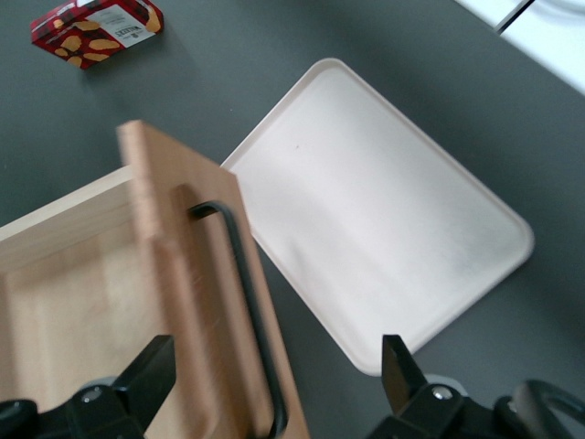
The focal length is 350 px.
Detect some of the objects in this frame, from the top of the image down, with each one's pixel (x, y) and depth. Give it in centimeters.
red snack box: [83, 33], 62.9 cm
white tray: [378, 230], 47.9 cm
wooden drawer: [119, 262], 32.5 cm

